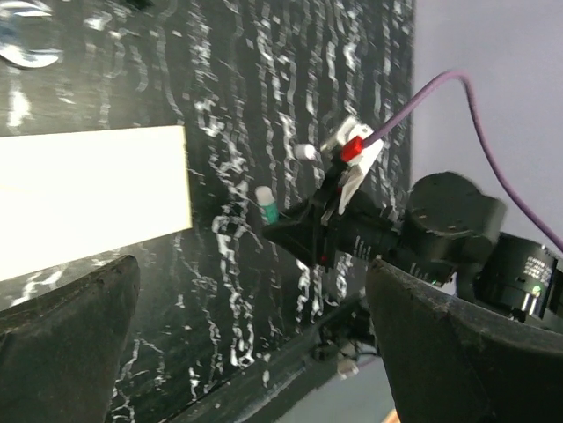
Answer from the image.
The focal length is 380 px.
The point at x=508, y=265: less than 15 centimeters from camera?
No.
How far away from the viewer does the point at x=3, y=55 sit?
Around 26.4 centimeters.
which is nearer, the point at x=362, y=402 or the point at x=254, y=112
The point at x=254, y=112.
Camera-to-point at x=149, y=315 range?
Around 38.9 centimeters.
how far the point at x=149, y=315 from the point at x=3, y=55
Around 26.4 centimeters.
